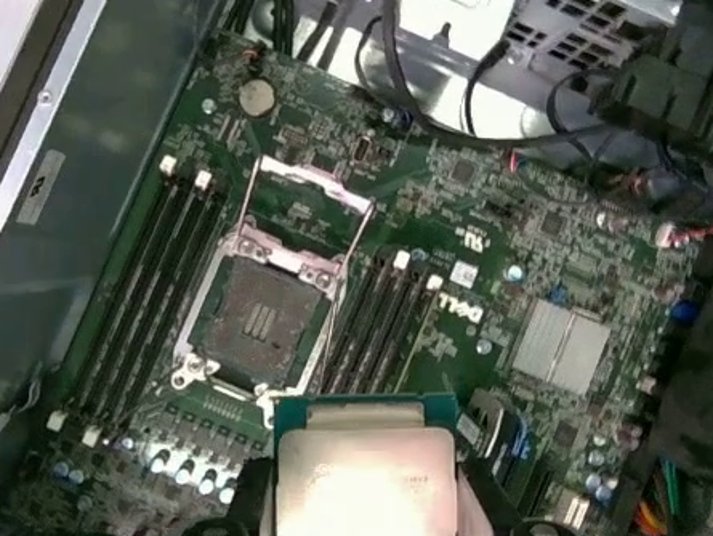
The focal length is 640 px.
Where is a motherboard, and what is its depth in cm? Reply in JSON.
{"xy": [310, 247], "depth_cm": 35.5}
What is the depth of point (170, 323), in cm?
34.8
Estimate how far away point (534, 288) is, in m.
0.36
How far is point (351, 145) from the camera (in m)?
0.36
